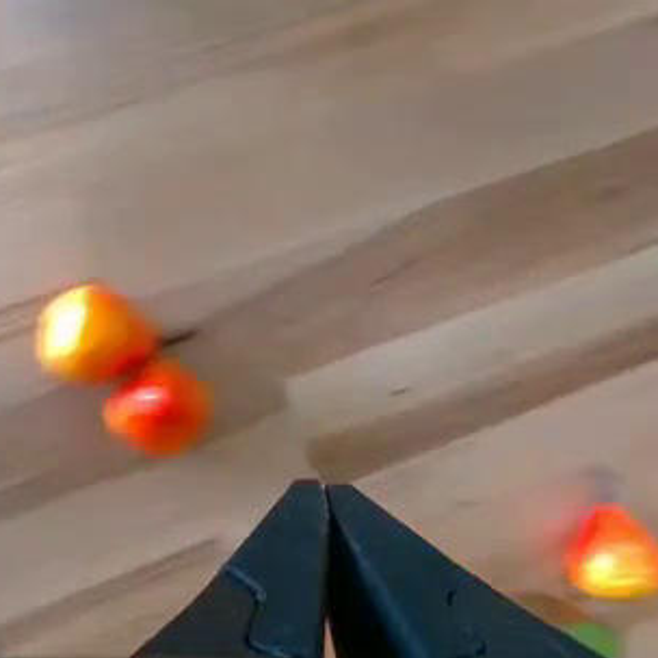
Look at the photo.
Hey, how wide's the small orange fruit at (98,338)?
Edge to edge, the small orange fruit at (98,338) spans 1.3 inches.
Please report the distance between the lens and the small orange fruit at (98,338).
The depth of the small orange fruit at (98,338) is 8.3 inches.
